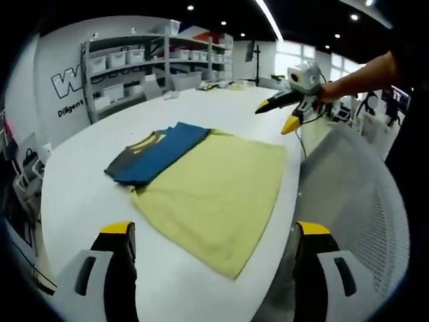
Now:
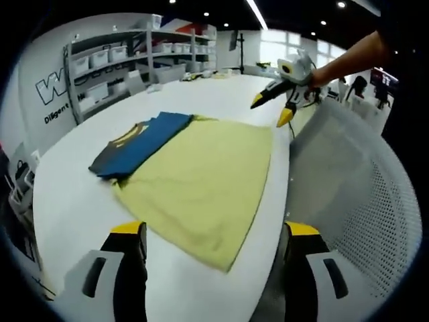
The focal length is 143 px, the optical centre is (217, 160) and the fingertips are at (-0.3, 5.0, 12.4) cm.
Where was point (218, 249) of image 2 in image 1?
[228, 259]
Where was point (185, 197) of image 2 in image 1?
[201, 210]
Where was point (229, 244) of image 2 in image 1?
[238, 255]
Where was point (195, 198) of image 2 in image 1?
[210, 211]
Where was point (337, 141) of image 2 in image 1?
[348, 160]
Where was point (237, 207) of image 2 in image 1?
[248, 222]
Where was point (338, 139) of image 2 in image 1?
[349, 158]
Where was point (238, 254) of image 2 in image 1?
[245, 265]
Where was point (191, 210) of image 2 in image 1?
[206, 223]
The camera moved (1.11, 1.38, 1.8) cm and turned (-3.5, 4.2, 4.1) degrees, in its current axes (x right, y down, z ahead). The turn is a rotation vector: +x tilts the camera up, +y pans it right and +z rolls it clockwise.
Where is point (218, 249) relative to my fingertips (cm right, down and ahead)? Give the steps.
Same point in image 1: (228, 259)
Lens distortion: too large to triangulate
Estimated depth ≈ 15.2 cm
Right of the camera ≈ 0.2 cm
Down from the camera ≈ 11.0 cm
From the fingertips = (right, down, depth) − fingertips = (0.2, 11.0, 15.2) − (-0.3, 5.0, 12.4) = (0.5, 6.0, 2.8) cm
Is that point where the fingertips would close? no
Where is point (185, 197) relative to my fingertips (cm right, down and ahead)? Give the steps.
Same point in image 1: (201, 210)
Lens distortion: small
With the camera's turn undone = (201, 210) rotated by (3.5, -4.2, -4.1) degrees = (194, 202)
Parallax in x = 194 − 185 = 9 px, too small to triangulate
Estimated depth ≈ 21.5 cm
Right of the camera ≈ -5.0 cm
Down from the camera ≈ 5.8 cm
From the fingertips = (right, down, depth) − fingertips = (-5.0, 5.8, 21.5) − (-0.3, 5.0, 12.4) = (-4.7, 0.8, 9.1) cm
Is that point where the fingertips would close? no
